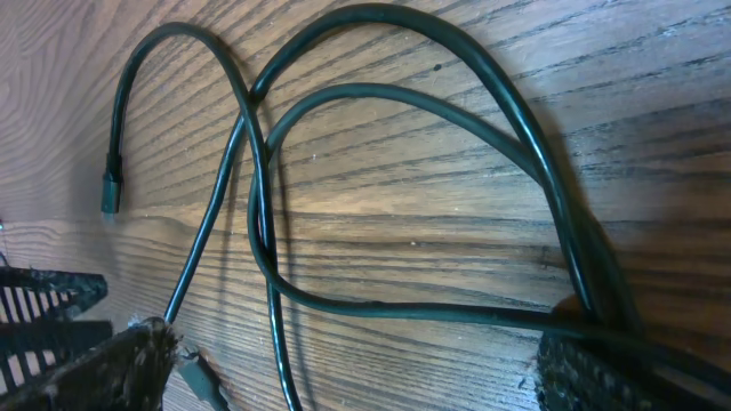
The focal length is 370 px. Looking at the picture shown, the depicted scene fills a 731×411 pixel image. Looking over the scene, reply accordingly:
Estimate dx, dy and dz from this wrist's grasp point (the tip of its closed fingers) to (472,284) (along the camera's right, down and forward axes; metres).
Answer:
(0.032, -0.012, 0.012)

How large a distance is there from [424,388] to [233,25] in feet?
0.496

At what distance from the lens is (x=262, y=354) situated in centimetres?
17.0

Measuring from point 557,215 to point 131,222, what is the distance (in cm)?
23.1

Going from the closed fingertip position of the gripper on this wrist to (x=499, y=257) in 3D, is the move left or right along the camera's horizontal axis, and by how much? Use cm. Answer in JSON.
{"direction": "right", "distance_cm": 3.8}

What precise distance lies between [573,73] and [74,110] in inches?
11.50

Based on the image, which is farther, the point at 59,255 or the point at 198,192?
the point at 59,255

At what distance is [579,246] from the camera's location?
0.086m

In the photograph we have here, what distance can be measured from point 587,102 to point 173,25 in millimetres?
167

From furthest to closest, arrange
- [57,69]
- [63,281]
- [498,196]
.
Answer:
[57,69]
[63,281]
[498,196]

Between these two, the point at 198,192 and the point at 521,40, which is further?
the point at 198,192

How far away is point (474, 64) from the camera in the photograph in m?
0.093

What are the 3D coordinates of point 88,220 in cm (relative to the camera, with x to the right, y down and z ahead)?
(-19.7, 1.2, 26.4)

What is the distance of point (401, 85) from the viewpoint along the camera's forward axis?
10.9 cm

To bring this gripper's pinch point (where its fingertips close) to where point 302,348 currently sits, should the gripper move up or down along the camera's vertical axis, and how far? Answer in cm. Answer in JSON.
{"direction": "down", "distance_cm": 2.5}

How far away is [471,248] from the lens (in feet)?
0.344

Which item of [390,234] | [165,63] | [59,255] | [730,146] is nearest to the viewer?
[730,146]

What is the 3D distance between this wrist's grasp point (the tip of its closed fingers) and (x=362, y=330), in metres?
0.040

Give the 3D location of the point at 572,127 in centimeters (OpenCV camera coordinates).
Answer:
(4.9, -1.8, 8.6)

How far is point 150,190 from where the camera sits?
0.670ft

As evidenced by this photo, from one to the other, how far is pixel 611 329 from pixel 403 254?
2.24 inches

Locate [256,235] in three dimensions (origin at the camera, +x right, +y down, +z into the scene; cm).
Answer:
(-4.1, 1.2, 14.3)

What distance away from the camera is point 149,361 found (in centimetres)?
8.2

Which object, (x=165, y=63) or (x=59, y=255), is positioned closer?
(x=165, y=63)

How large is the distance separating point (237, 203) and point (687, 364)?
15.4cm

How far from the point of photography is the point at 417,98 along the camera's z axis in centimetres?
10.6

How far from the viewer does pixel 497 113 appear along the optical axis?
0.312 feet
